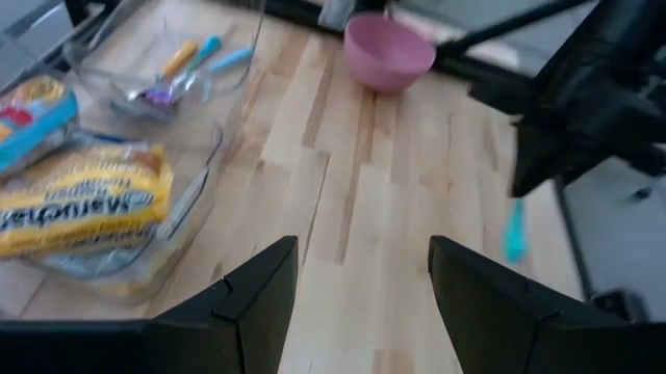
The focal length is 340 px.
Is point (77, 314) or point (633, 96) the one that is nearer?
point (633, 96)

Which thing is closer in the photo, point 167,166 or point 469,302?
point 469,302

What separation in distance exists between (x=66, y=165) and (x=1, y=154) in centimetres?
3.8

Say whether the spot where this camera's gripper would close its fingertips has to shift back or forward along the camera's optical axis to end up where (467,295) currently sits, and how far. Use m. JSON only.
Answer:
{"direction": "back", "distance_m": 0.028}

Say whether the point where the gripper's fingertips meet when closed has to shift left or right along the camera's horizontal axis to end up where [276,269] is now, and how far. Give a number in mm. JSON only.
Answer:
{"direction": "left", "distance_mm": 24}

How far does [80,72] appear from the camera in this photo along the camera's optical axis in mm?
440

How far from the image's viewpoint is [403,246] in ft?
1.344

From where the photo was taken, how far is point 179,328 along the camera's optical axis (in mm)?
40

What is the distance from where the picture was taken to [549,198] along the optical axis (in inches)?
20.60

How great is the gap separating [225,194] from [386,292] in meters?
0.214

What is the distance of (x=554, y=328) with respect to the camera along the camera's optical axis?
0.055 meters

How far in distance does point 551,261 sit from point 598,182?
2.031 m

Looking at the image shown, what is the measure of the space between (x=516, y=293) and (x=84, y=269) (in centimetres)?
31.1

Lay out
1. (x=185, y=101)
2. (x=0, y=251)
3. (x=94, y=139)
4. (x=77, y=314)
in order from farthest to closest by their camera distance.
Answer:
(x=185, y=101) > (x=94, y=139) > (x=77, y=314) > (x=0, y=251)

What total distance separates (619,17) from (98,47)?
1.991ft

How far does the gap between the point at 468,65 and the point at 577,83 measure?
39.4 centimetres

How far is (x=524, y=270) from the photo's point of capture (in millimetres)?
433

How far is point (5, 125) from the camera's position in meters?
0.261

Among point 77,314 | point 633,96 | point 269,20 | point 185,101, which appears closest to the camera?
point 633,96

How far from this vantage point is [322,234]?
1.288 feet

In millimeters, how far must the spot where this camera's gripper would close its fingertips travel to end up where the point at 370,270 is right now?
283

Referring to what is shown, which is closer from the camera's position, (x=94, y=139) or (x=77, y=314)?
(x=77, y=314)

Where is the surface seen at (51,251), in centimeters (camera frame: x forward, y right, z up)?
(23.6, -20.1, -4.4)

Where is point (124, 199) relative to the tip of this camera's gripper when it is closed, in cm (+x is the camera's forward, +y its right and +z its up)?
(14.5, -17.1, 1.2)

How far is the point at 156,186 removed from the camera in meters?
0.284

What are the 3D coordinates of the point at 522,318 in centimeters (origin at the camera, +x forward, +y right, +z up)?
(6.2, 3.5, -2.4)

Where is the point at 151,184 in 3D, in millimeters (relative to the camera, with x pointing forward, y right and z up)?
(281, -154, 5)
